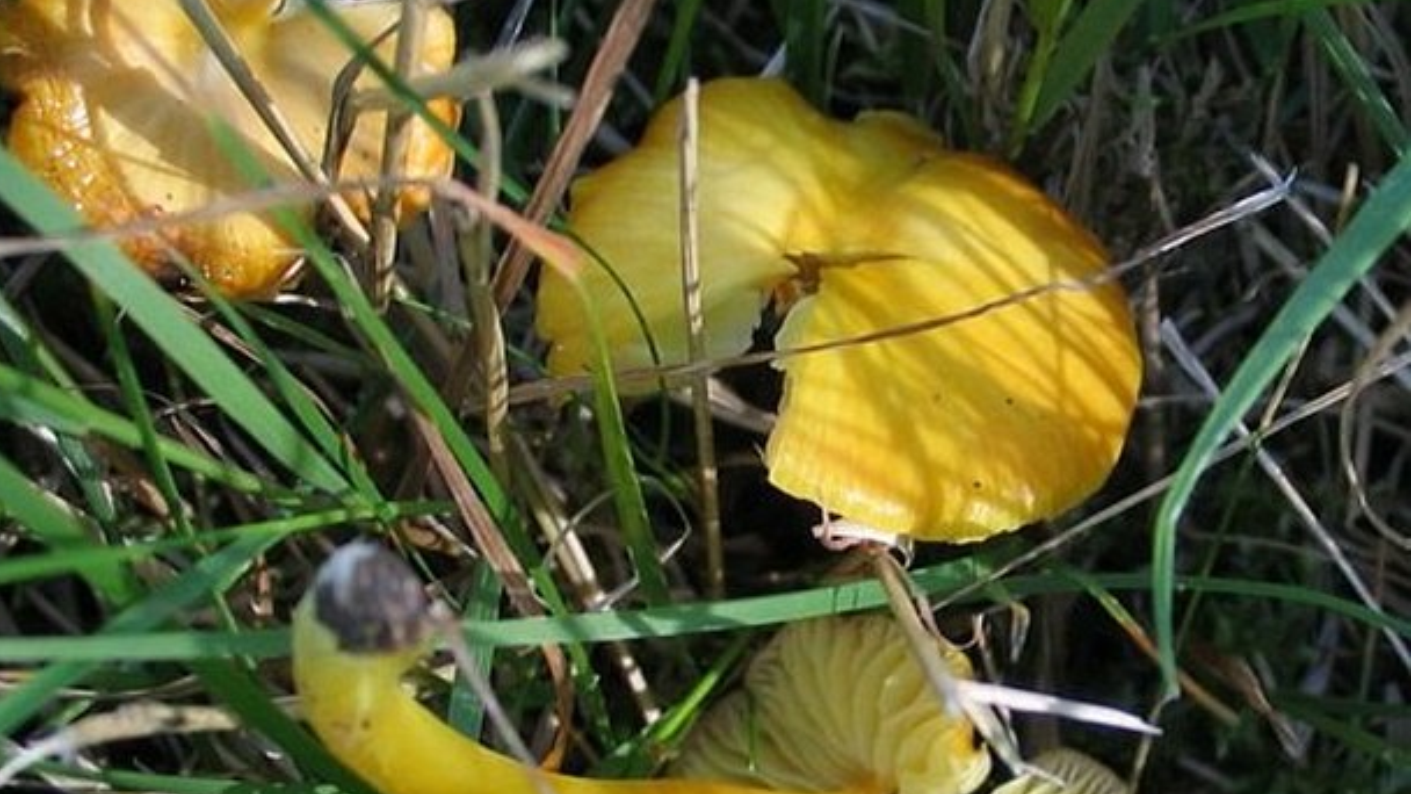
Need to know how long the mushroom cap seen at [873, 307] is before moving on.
~5 cm
